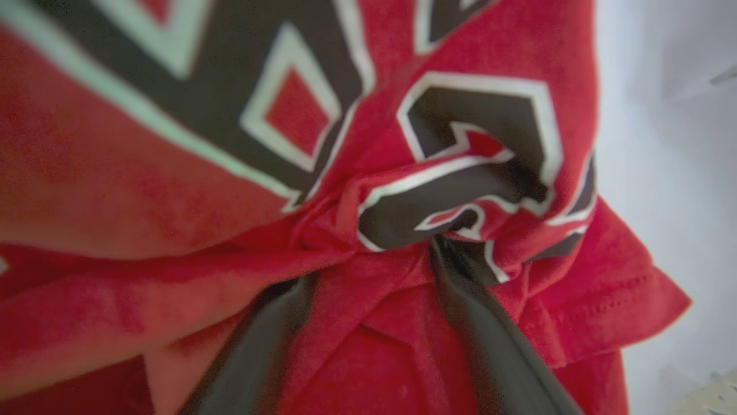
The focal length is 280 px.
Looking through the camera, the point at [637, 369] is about 21.5 cm away.
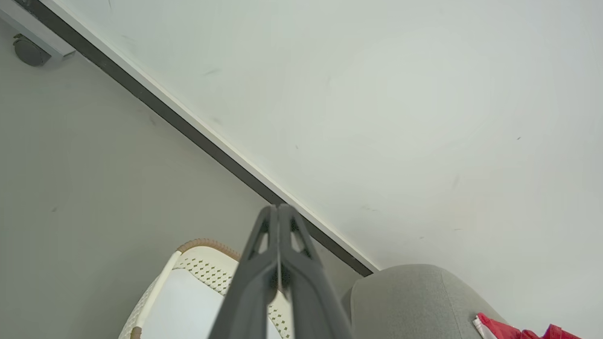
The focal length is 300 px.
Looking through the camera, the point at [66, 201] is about 46.2 cm away.
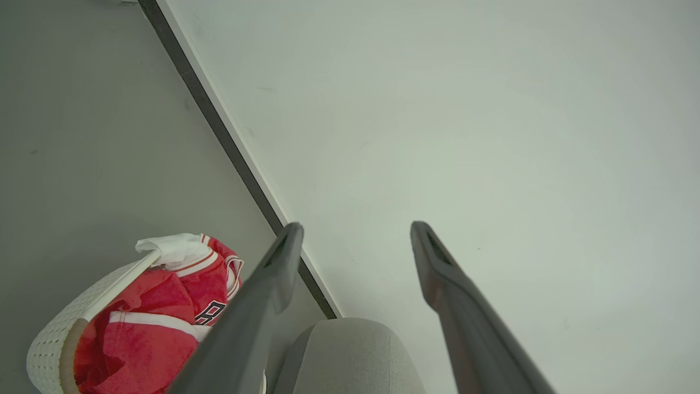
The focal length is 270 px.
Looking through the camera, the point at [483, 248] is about 78.6 cm away.
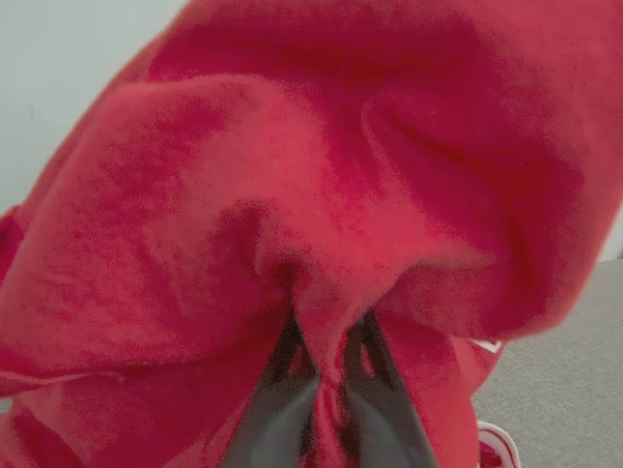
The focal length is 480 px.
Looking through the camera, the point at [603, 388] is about 30.9 cm away.
